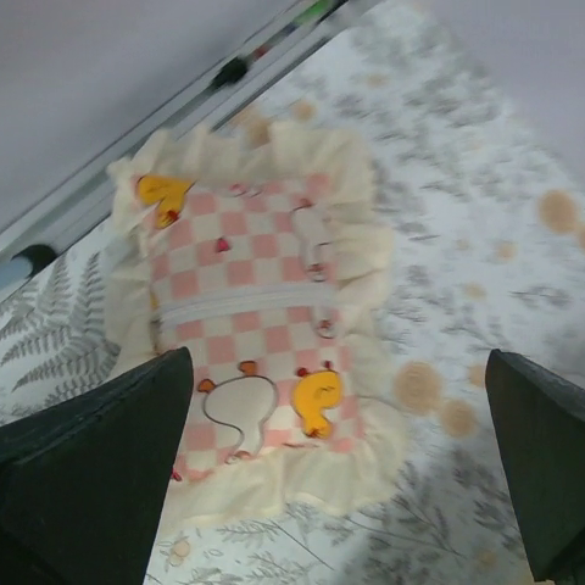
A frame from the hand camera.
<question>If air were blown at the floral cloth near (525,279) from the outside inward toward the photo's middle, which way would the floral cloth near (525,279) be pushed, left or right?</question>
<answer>left</answer>
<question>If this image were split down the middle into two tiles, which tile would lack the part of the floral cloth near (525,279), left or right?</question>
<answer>left</answer>
